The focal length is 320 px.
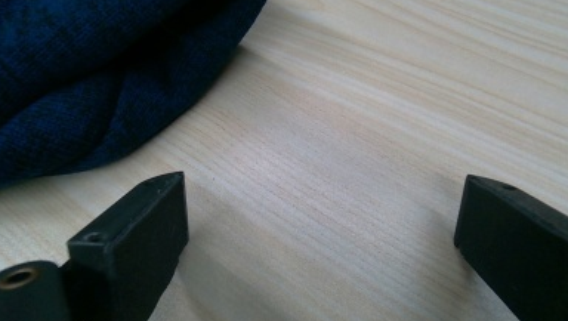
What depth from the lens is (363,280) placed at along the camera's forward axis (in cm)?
9.5

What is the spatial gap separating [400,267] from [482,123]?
0.066 meters

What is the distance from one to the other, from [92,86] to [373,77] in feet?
0.344

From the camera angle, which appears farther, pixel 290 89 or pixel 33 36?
pixel 290 89

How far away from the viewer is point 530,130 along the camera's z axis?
11.8 cm

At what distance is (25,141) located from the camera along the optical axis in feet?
0.330

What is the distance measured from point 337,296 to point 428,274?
0.093 ft

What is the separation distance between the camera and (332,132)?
0.121 meters

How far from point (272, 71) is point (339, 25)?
0.136 ft

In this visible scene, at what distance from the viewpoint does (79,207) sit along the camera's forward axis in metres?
0.107

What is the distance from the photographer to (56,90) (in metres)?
0.106

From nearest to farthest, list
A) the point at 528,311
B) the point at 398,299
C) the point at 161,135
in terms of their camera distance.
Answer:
the point at 528,311, the point at 398,299, the point at 161,135

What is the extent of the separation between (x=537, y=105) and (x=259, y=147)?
0.362ft

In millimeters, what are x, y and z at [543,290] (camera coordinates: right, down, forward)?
(49, 25, 59)

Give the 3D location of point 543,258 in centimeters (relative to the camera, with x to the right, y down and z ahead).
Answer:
(4.9, 1.8, 5.9)

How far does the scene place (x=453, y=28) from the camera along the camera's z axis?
0.147 metres

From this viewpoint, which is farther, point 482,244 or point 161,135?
point 161,135

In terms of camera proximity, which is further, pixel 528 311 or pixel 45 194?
pixel 45 194

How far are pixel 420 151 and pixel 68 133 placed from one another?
0.120 meters

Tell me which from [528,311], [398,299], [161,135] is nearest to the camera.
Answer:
[528,311]

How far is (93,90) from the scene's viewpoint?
10.9 cm

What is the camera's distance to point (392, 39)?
5.67 inches

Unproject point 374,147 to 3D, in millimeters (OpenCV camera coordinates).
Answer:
(33, -5, 117)
